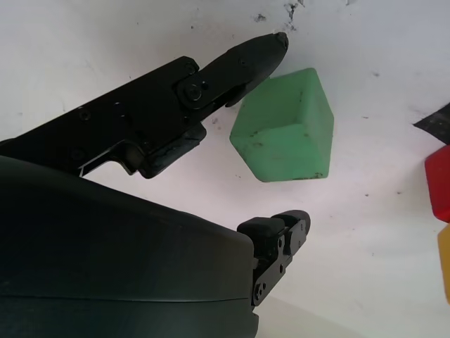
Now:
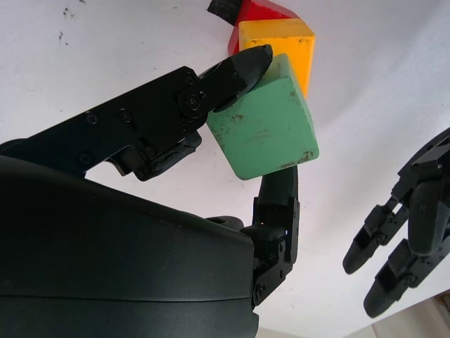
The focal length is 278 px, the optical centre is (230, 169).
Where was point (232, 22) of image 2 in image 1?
[445, 140]
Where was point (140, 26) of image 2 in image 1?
hidden
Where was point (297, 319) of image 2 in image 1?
out of view
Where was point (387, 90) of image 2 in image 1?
out of view
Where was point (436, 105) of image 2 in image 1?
out of view
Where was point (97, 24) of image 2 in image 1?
hidden
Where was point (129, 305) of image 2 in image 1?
on the gripper
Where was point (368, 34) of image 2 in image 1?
out of view
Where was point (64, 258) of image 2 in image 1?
on the gripper
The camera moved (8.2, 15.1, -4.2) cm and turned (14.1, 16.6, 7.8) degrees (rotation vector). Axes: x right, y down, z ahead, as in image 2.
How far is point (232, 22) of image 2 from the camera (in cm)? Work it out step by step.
In image 1: (445, 140)
Lens distortion: small
Corrected for the turn = (445, 140) rotated by (-14.1, -16.6, -7.8) degrees = (336, 189)
Shift in y = 189 - 22 = 167 px
Pixels from centre = 189 - 169 = 20 px
Depth = (focal length * move down - pixels from centre * move ahead) / shift = (278 * 15.1 - 20 * (-4.2)) / 167 = (4197.8 - (-84)) / 167 = 4281.8 / 167 = 25.6 cm
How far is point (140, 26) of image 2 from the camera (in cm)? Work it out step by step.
In image 1: hidden, so can't triangulate
Depth by eye ≈ 25.7 cm
